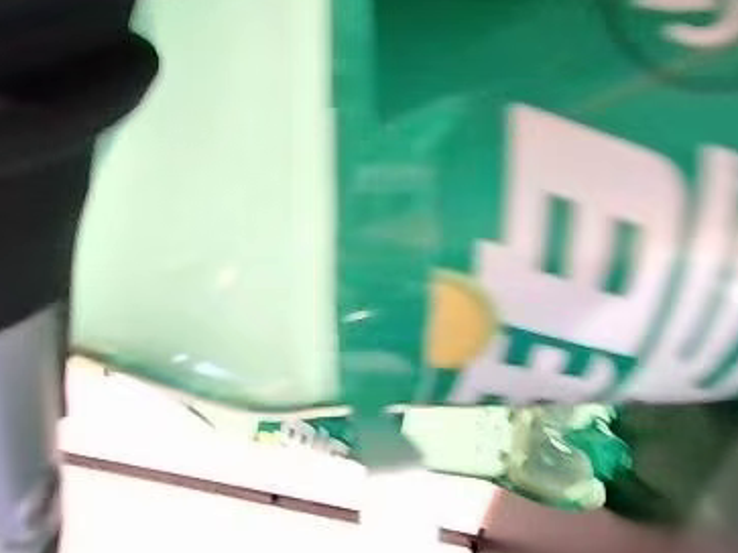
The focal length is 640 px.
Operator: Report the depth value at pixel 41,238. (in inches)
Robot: Maybe 2.5 in.
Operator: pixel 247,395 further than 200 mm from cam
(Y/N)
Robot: N.
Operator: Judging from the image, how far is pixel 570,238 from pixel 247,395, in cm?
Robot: Around 4.9 cm, point to point.
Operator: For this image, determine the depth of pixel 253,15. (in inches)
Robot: The depth is 3.1 in.
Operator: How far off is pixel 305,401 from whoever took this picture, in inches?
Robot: Looks like 3.7 in.
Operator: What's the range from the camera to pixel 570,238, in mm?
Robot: Maybe 88 mm.
